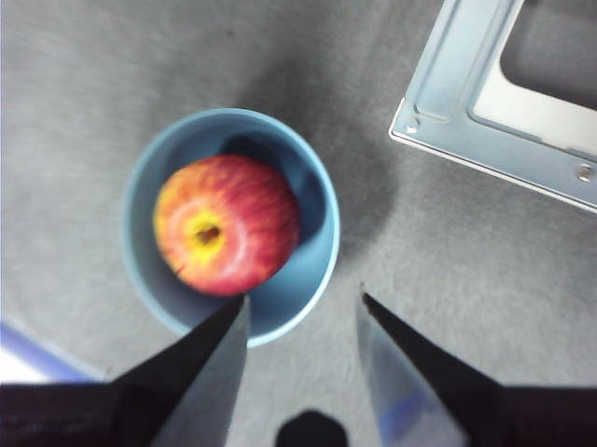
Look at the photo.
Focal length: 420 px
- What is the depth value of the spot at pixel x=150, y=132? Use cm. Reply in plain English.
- The spot at pixel x=150, y=132 is at a depth of 28.6 cm.
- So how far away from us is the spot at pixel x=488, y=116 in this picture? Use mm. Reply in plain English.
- From the lens, the spot at pixel x=488, y=116 is about 195 mm away.
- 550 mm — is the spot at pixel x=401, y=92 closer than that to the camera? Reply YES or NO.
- YES
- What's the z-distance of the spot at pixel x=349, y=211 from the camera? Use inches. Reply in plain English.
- Measured from the camera, the spot at pixel x=349, y=211 is 9.9 in away.
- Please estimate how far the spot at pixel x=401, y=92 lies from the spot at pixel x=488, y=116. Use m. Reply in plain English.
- The Euclidean distance from the spot at pixel x=401, y=92 to the spot at pixel x=488, y=116 measures 0.061 m.
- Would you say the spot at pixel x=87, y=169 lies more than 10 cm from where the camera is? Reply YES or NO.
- YES
